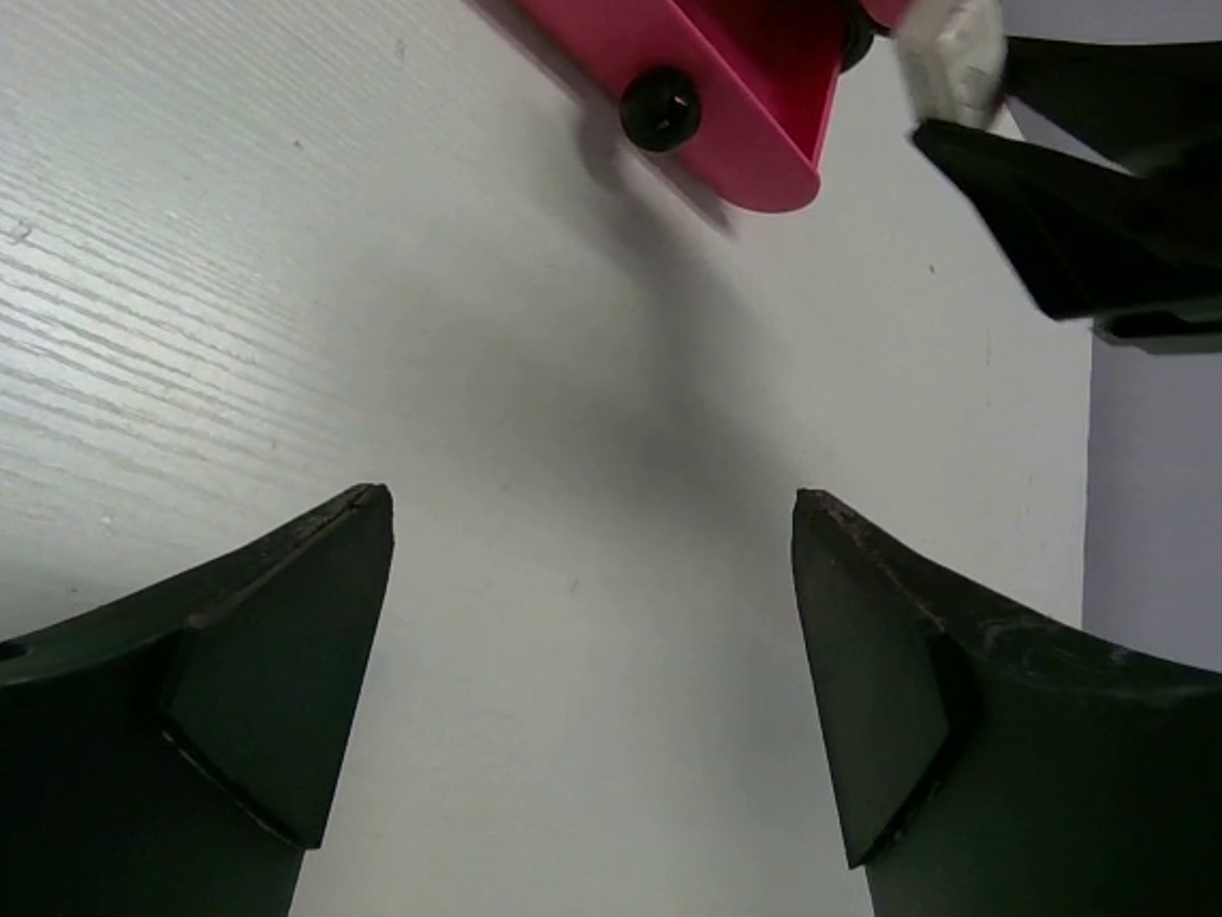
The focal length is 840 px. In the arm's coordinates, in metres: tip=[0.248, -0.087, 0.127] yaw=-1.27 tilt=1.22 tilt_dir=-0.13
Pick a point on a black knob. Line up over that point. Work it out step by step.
Black knob: at (661, 105)
Where the gripper would land: (273, 511)
Error right in the picture ≈ 0.115 m
Error up in the picture ≈ 0.147 m
Picture right, in the arm's axes = (cos(yaw), sin(yaw)) = (cos(-1.27), sin(-1.27)) = (0.296, -0.955)
Picture up, in the arm's axes = (-sin(yaw), cos(yaw)) = (0.955, 0.296)
Move = error right * picture right + error up * picture up = 0.115 * (0.296, -0.955) + 0.147 * (0.955, 0.296) = (0.174, -0.066) m
New position = tip + move = (0.248, -0.087) + (0.174, -0.066) = (0.422, -0.153) m
Length of the move = sqrt(0.174^2 + (-0.066)^2) = 0.186 m
Lined up to begin with (within 0.02 m)? 0.186 >= 0.02, so no
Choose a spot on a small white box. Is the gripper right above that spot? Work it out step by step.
Small white box: at (949, 35)
Where the gripper would land: (273, 511)
Error right in the picture ≈ 0.115 m
Error up in the picture ≈ 0.133 m
Picture right, in the arm's axes = (cos(yaw), sin(yaw)) = (cos(-1.27), sin(-1.27)) = (0.296, -0.955)
Picture up, in the arm's axes = (-sin(yaw), cos(yaw)) = (0.955, 0.296)
Move = error right * picture right + error up * picture up = 0.115 * (0.296, -0.955) + 0.133 * (0.955, 0.296) = (0.161, -0.070) m
New position = tip + move = (0.248, -0.087) + (0.161, -0.070) = (0.409, -0.157) m
Length of the move = sqrt(0.161^2 + (-0.070)^2) = 0.176 m
Lined up (within 0.02 m)? 0.176 >= 0.02, so no
